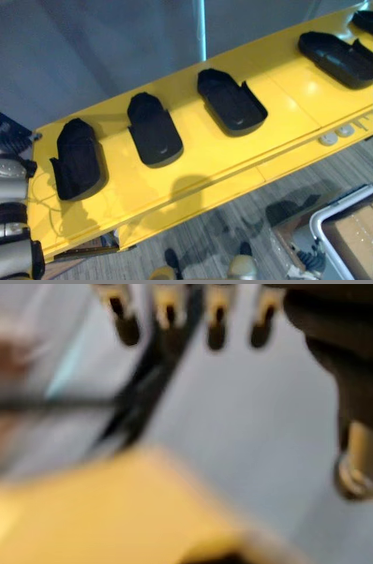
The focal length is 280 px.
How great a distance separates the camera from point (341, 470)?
102 mm

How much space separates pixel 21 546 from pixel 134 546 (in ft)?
0.243

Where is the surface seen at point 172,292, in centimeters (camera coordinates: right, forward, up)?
(-0.7, 14.6, 6.9)

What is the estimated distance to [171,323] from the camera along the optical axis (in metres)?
0.168

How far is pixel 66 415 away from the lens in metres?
0.253

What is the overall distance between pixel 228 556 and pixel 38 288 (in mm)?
979

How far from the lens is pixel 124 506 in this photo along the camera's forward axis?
240 mm

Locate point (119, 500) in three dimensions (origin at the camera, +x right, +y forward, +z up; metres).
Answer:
(-0.056, 0.242, -0.064)

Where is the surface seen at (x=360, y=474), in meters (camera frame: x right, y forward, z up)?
(0.052, 0.088, -0.015)

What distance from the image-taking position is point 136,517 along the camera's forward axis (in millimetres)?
236

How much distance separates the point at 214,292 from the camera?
0.482 feet

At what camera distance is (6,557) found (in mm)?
163

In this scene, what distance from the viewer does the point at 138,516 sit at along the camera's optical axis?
0.238m

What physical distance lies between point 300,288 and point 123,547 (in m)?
0.203

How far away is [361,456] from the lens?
0.264ft

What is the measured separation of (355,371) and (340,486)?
0.066 m
